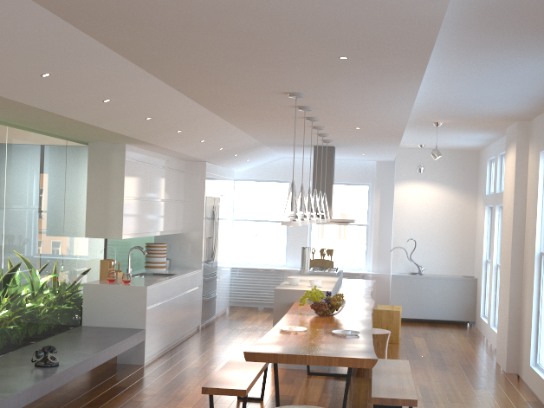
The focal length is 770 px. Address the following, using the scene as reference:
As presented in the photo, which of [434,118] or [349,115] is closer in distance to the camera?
[349,115]

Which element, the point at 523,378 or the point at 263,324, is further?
the point at 263,324

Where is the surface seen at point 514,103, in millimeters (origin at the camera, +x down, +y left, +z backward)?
(-913, -2205, -6887)

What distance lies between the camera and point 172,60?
469cm

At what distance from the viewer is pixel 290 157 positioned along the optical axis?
12.6 metres

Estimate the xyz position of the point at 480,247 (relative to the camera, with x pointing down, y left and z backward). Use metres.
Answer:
(0.65, -3.14, -11.40)

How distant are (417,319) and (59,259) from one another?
6.45 metres

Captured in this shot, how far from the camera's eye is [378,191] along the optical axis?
12.6 m

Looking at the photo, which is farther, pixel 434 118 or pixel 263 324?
pixel 263 324

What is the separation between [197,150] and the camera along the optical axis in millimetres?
9179

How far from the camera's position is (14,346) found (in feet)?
21.6

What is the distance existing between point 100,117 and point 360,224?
7.41 m

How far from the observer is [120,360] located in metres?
7.99

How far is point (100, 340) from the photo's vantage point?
285 inches

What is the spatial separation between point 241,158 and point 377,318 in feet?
10.2

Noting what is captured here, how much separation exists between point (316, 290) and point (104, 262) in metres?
2.70

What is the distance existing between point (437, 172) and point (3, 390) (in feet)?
27.2

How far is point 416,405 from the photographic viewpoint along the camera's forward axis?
5.20 metres

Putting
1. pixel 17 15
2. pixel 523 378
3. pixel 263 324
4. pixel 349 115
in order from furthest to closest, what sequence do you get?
1. pixel 263 324
2. pixel 523 378
3. pixel 349 115
4. pixel 17 15

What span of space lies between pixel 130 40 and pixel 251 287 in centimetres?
899

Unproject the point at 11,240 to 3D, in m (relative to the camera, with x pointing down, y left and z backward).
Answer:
(0.30, 2.15, -6.49)

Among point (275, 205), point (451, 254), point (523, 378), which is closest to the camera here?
point (523, 378)

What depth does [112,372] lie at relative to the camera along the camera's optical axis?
7.54 m
